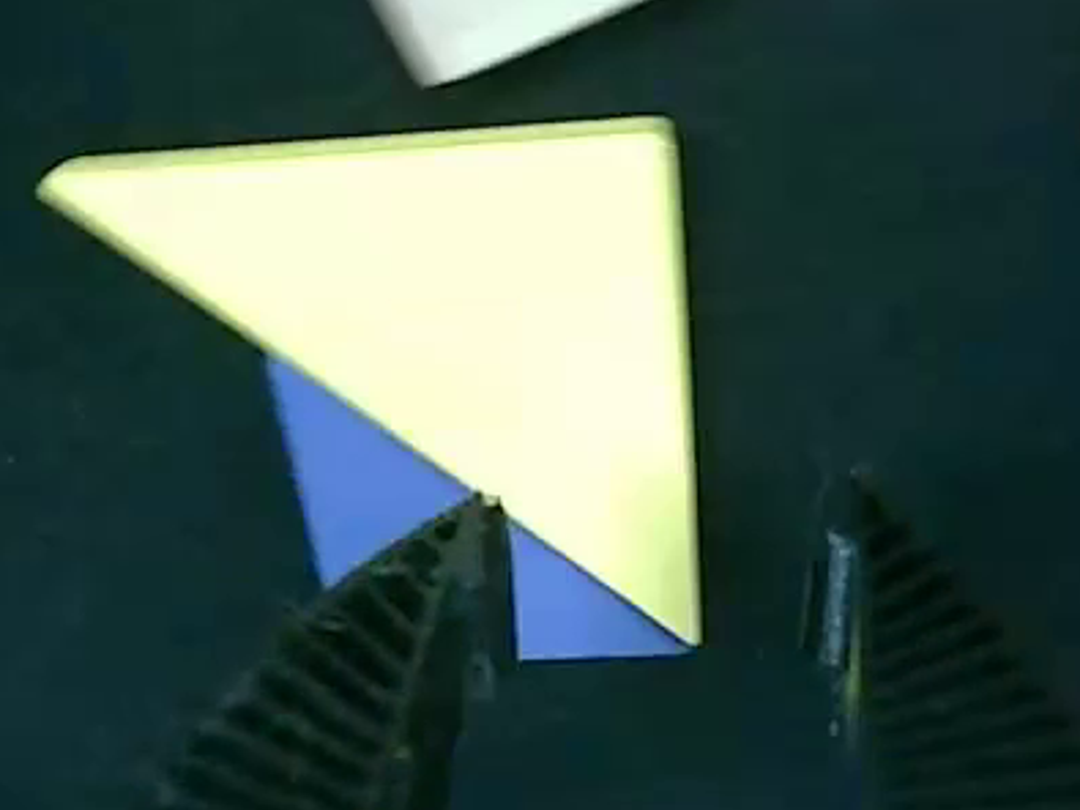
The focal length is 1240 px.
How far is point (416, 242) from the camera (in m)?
0.143
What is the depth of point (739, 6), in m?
0.137
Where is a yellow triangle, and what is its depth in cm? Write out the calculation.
Location: (479, 283)
Endpoints: (367, 415), (566, 127)
Span in pixels = √((566 - 367)² + (415 - 127)²) = 350 px
Real span ≈ 4.4 cm
Depth = focal length · real span / span in pixels = 1240 · 4.4 / 350 = 15.6 cm
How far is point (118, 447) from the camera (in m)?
0.157
